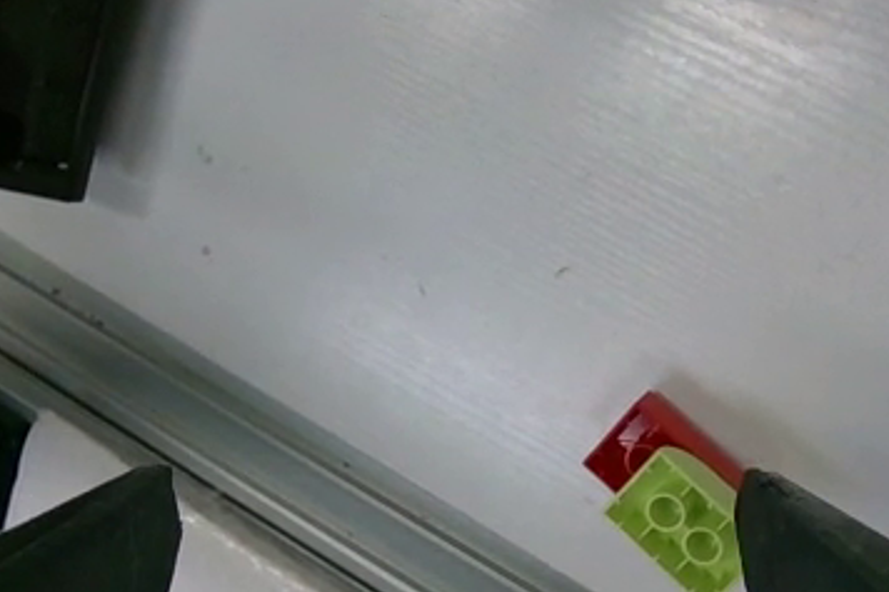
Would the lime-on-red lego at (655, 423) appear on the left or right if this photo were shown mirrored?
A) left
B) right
A
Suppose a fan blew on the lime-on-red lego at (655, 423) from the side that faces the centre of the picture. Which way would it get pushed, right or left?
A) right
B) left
A
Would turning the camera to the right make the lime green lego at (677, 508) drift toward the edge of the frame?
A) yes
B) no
B
